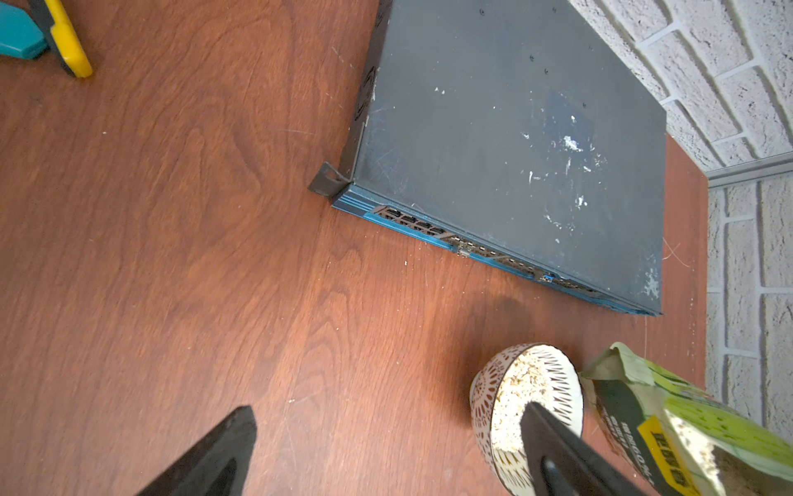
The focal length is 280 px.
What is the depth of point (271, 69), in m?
0.201
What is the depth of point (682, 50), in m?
0.422
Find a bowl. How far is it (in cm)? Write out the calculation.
Position in the image: (482, 395)
Endpoints: (485, 461), (566, 356)
Size in the image = √((566 - 485)² + (461 - 356)²) = 133 px
True size ≈ 11.1 cm
Distance from the camera = focal length × true size / size in the image = 280 × 11.1 / 133 = 23.4 cm
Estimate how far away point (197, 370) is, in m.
0.170
